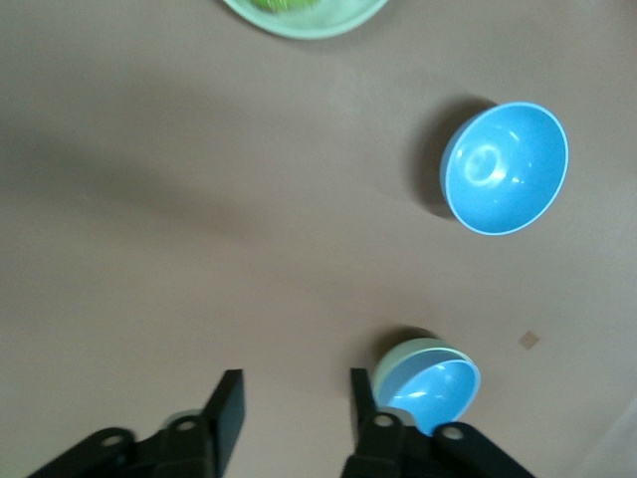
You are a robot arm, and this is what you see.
Camera-to-green bowl near x=402, y=357 range in inches?
17.6 inches.
What is the depth gap between the gripper fingertips and the blue bowl near x=435, y=389, along the approach direction only in inches?
12.5 inches.
For the next grasp on the blue bowl near x=435, y=389, shift left or shift right?
Right.
how far left or right do the fingers have to go to be in line with the green bowl near x=402, y=357
Use inches.
4.1 inches right.
